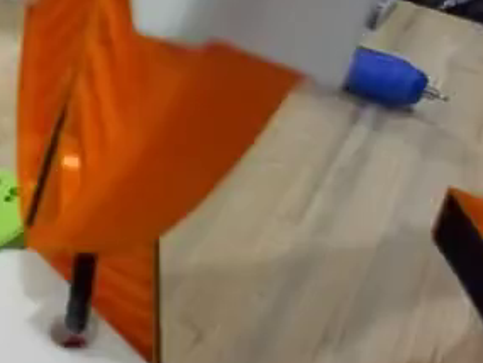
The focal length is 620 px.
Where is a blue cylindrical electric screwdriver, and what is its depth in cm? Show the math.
Position in the image: (387, 82)
Edge pixels: (390, 106), (405, 62)
Span in the image = sqrt((405 - 390)**2 + (106 - 62)**2) = 46 px
Physical span ~ 4.3 cm
Depth = focal length * physical span / span in the image = 620 * 4.3 / 46 = 58.0 cm
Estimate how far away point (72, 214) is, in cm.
13.3
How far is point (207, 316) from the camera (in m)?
0.371
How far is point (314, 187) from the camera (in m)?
0.491
